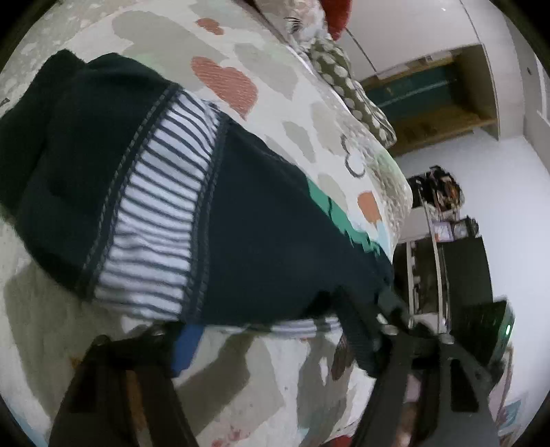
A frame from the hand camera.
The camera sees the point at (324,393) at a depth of 19.1 cm.
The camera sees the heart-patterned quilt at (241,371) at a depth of 12.8 cm.
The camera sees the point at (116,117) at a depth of 6.3 cm.
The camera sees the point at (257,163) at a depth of 15.0 cm.
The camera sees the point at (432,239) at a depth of 128.5 cm.
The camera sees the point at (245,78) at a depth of 21.0 cm.
